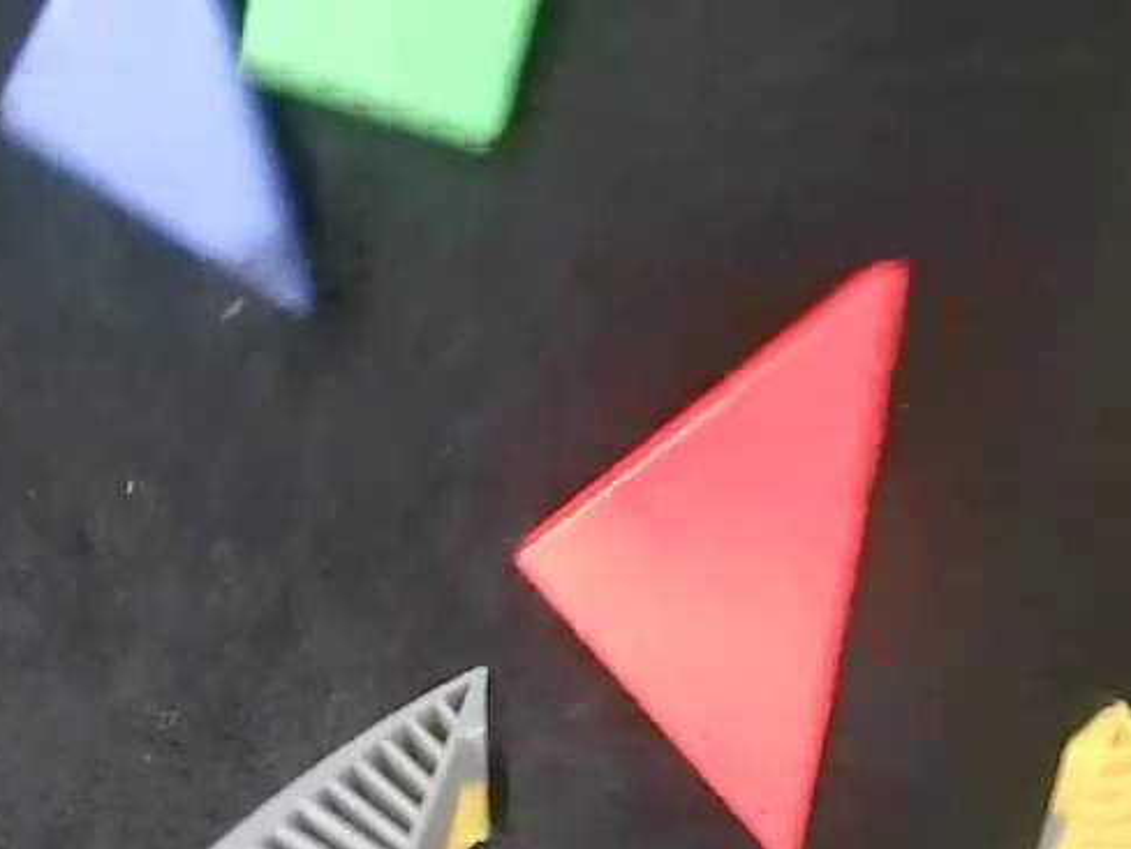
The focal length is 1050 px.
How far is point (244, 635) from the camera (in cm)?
16.7
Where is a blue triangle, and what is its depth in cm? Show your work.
Position in the image: (126, 93)
Opposite edges: (139, 218), (236, 63)
Apparent size = √((236 − 139)² + (218 − 63)²) = 183 px
Real size ≈ 2.4 cm
Depth = focal length × real size ÷ apparent size = 1050 × 2.4 ÷ 183 = 13.8 cm
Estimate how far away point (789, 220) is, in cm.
14.8
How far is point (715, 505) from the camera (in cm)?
15.6
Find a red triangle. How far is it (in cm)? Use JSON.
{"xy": [701, 565], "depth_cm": 15.9}
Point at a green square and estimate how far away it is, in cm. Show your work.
Position in the image: (429, 68)
Opposite edges: (255, 75), (516, 75)
Apparent size = 516 − 255 = 261 px
Real size ≈ 3.5 cm
Depth = focal length × real size ÷ apparent size = 1050 × 3.5 ÷ 261 = 14.1 cm
